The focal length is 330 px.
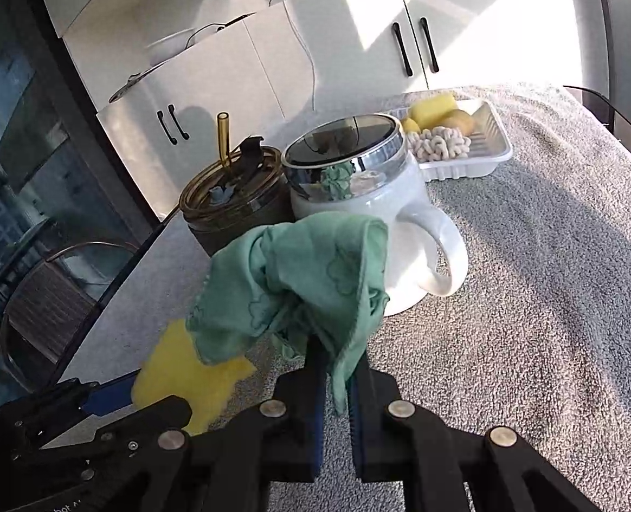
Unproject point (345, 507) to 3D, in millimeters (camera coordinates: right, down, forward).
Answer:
(14, 135, 140)

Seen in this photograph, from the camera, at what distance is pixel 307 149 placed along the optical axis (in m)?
0.193

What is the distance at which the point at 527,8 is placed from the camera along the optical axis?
1.446 feet

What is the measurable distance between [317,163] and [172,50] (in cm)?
106.2

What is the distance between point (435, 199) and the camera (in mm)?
311

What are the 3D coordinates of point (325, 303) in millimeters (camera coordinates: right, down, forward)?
(3, 13, 92)

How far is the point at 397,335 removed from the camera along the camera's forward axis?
213mm

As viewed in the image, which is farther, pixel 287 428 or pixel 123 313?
pixel 123 313

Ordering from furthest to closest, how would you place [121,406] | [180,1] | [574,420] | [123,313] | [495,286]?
[180,1], [123,313], [495,286], [121,406], [574,420]

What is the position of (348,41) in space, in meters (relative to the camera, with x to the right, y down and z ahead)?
(0.068, -0.490, 0.642)

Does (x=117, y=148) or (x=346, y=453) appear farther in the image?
(x=117, y=148)

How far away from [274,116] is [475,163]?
68.5 cm

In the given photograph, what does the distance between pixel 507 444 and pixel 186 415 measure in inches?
5.92

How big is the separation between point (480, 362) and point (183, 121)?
104.5 centimetres

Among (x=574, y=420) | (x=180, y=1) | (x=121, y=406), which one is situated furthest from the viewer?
(x=180, y=1)

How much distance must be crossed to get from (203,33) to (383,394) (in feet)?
3.446

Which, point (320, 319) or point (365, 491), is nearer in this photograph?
point (320, 319)

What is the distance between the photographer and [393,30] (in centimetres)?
59.4

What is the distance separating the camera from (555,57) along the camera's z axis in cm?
48.4

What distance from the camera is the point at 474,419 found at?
0.497ft

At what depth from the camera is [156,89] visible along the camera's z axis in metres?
0.875

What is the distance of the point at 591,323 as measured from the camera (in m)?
0.154
